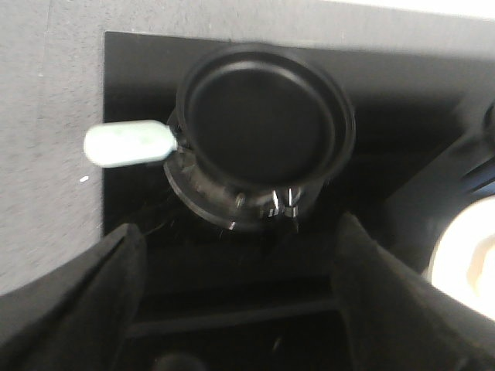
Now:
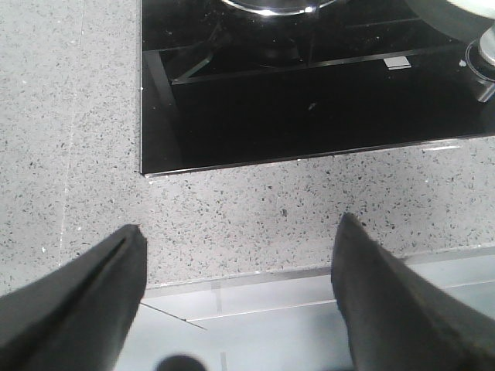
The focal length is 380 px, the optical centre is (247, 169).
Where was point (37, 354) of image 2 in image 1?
on the gripper
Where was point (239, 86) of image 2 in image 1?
[205, 321]
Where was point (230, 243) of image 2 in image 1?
out of view
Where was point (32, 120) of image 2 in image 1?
out of view
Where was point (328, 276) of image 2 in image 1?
out of view
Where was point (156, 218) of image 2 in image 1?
out of view
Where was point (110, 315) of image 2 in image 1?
on the gripper
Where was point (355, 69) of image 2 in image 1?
[314, 303]
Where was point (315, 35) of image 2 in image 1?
[279, 257]
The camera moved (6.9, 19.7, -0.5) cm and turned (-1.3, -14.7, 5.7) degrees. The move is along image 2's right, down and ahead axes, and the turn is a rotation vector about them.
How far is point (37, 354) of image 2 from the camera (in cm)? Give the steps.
Same point in image 1: it moves with the camera, so can't triangulate
Depth ≈ 6.3 cm
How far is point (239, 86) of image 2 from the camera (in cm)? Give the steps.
Same point in image 1: (205, 321)
Lens distortion: small
Corrected for the turn = (205, 321) rotated by (1.3, 14.7, -5.7) degrees = (318, 311)
Parallax in y = 311 − 86 = 225 px
Pixels from centre = 311 − 169 = 142 px
Depth = (focal length × move down − pixels from centre × move ahead) / parallax = (380 × 19.7 − 142 × (-0.5)) / 225 = (7486 − (-71)) / 225 = 7557 / 225 = 33.6 cm
